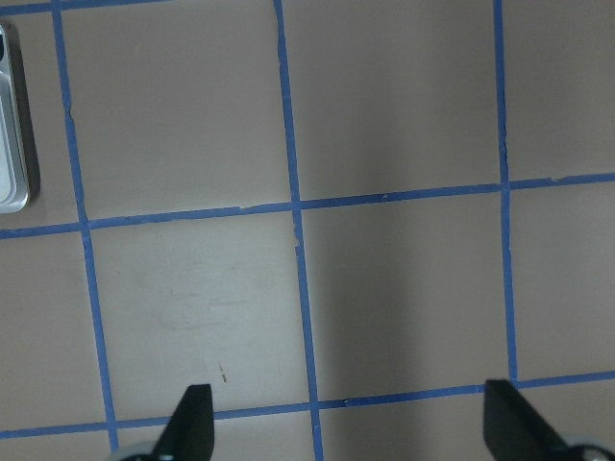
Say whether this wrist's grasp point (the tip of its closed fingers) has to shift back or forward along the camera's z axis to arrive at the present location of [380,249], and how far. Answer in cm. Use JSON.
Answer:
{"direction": "forward", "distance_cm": 35.1}

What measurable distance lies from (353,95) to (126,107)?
251 mm

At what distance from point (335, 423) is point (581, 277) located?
337 mm

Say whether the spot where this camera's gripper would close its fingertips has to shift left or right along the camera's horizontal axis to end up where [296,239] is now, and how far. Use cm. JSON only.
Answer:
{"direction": "left", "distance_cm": 2.9}

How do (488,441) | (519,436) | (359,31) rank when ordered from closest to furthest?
(519,436) → (488,441) → (359,31)

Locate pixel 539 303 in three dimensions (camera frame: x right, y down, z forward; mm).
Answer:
(268, 87, 521)

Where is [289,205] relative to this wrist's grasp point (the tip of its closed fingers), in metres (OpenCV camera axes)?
(-0.037, -0.086, 0.344)

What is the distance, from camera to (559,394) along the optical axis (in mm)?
533

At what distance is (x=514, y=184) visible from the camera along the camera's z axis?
50.8 cm

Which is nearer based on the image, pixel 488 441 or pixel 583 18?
pixel 488 441

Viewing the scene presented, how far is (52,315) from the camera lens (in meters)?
0.510

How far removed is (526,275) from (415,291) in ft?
0.428

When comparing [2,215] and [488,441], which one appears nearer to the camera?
[488,441]

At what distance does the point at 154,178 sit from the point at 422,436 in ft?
1.433

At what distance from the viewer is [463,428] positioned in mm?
533

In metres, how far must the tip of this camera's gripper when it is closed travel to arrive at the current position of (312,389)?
0.387

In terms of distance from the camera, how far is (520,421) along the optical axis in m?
0.119

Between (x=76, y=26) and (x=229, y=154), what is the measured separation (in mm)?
214

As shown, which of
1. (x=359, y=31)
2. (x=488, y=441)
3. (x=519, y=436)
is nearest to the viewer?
(x=519, y=436)

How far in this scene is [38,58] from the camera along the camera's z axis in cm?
48.4

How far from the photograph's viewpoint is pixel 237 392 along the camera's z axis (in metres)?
0.523

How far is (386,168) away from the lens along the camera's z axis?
50.3cm

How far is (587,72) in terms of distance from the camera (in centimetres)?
49.8

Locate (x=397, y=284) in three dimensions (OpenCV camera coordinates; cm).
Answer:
(9.9, 6.4, 51.5)

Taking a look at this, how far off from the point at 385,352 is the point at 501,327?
0.139 m

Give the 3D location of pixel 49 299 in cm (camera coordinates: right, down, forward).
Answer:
(-30.0, 8.0, 50.8)

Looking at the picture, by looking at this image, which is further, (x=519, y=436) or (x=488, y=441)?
(x=488, y=441)
